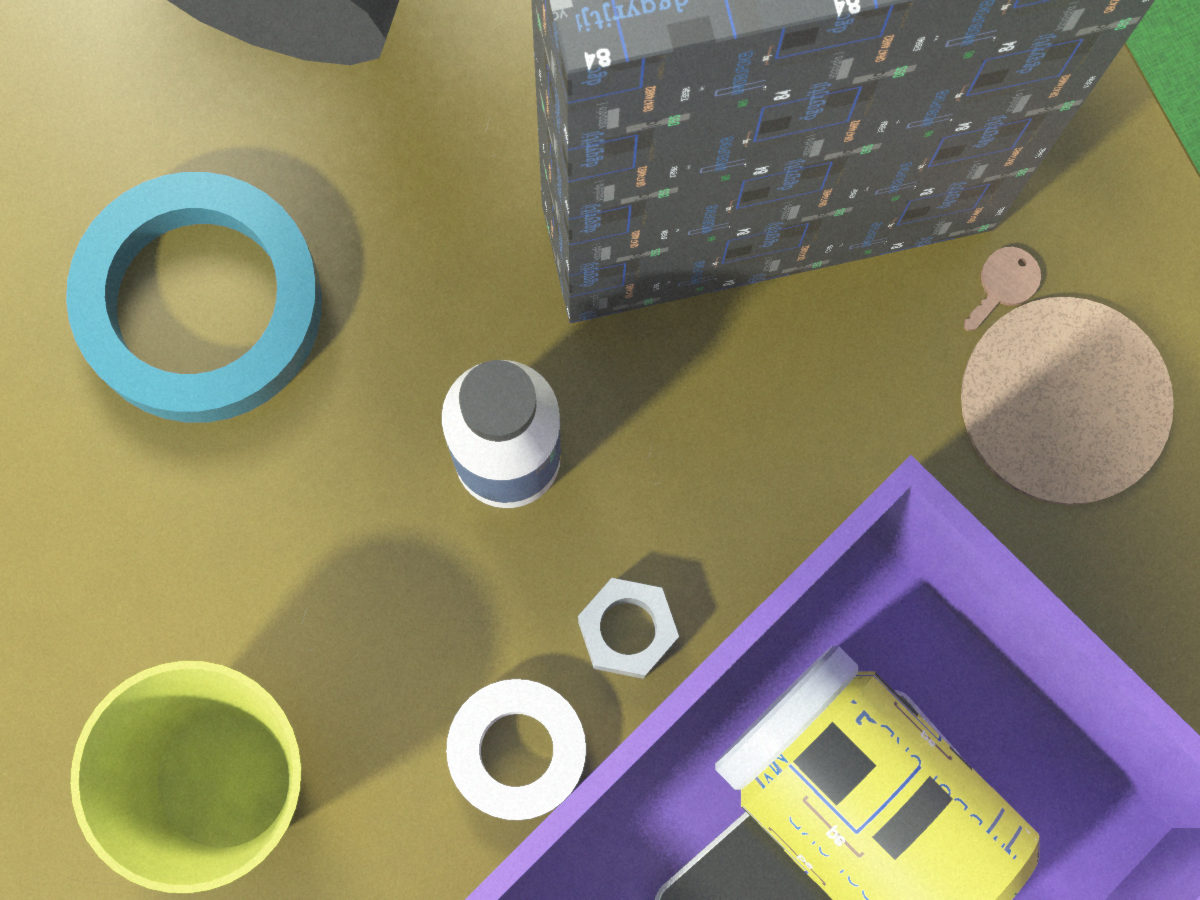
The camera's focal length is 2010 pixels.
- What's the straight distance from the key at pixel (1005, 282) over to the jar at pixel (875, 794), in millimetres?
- about 256 mm
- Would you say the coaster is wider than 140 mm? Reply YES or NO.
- NO
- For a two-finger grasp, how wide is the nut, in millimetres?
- about 44 mm
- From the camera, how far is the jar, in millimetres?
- about 792 mm
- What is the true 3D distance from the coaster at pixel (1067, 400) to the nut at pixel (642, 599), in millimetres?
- about 214 mm
